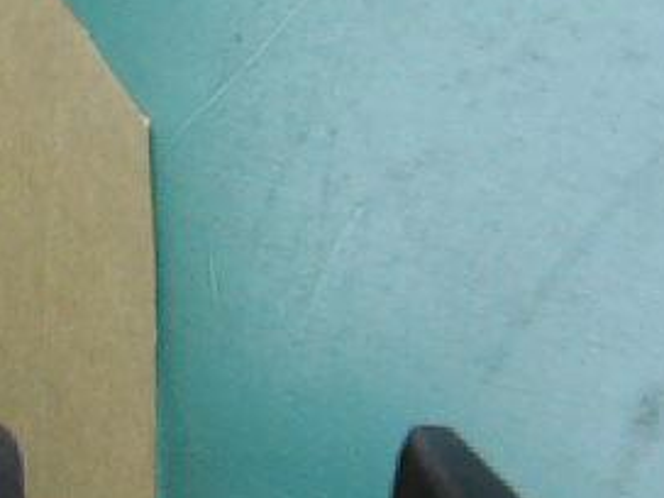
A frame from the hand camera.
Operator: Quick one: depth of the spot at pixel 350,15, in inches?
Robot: about 10.8in
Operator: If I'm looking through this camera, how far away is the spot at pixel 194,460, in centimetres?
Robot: about 26.2cm
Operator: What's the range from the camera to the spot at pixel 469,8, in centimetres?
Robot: about 27.5cm
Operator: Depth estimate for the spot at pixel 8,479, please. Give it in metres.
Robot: about 0.110m
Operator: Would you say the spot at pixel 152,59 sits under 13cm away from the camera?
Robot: no
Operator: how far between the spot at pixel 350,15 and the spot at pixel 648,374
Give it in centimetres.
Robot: about 10.1cm
